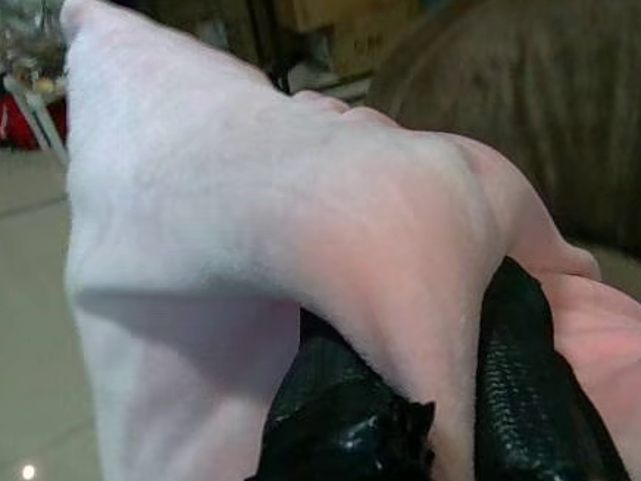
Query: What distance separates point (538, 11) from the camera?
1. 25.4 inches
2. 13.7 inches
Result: 1. 25.4 inches
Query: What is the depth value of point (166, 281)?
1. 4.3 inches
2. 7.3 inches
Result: 1. 4.3 inches
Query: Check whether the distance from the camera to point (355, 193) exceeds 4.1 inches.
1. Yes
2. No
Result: 2. No
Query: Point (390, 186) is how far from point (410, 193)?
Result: 0.1 inches
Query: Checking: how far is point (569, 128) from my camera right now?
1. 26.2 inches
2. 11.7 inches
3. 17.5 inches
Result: 1. 26.2 inches
